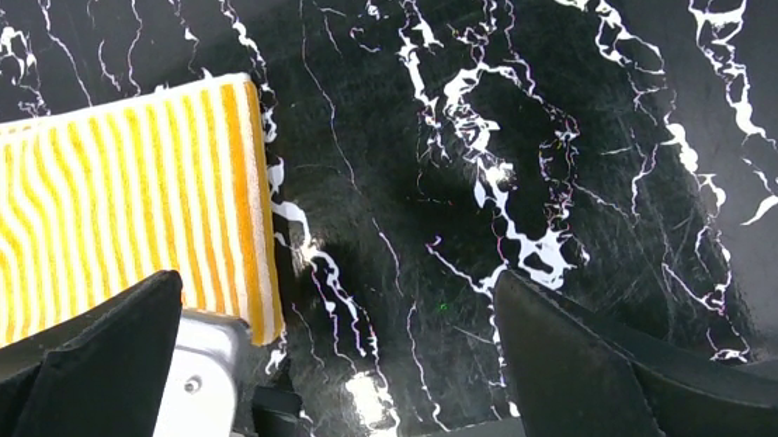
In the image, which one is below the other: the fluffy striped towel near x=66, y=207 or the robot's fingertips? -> The robot's fingertips appear below the fluffy striped towel near x=66, y=207 in the image.
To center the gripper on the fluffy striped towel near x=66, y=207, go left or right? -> Measured against the claw, the fluffy striped towel lies left.
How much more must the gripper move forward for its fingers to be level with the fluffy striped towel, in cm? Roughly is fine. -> The approach-axis offset between the TCP and the fluffy striped towel is 19cm.
